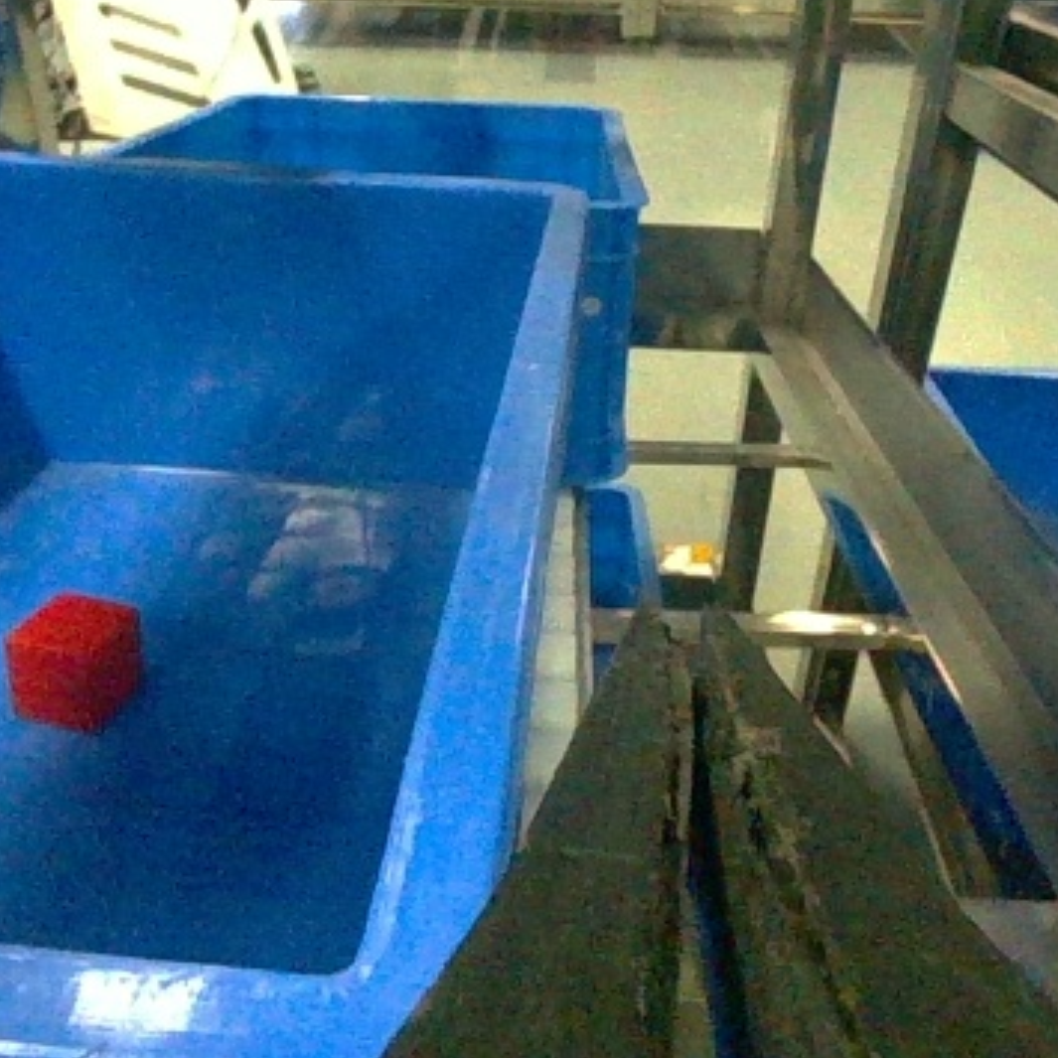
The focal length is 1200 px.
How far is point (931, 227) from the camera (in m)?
0.980
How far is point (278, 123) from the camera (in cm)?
100.9
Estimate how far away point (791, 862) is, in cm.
7.1
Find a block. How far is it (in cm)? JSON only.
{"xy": [73, 660], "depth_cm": 44.1}
